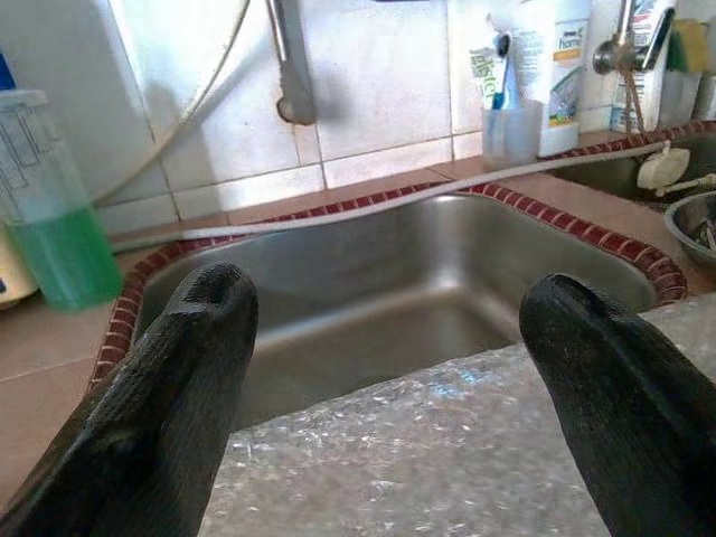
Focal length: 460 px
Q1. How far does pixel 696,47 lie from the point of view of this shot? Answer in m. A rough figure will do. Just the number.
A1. 0.59

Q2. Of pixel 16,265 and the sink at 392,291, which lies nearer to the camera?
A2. pixel 16,265

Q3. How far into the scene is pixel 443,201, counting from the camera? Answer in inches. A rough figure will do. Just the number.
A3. 21

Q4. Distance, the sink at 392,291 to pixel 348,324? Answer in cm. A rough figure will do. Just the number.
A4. 7

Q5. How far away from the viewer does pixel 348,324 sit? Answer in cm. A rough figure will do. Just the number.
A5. 56

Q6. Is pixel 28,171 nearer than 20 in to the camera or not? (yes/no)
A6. Yes

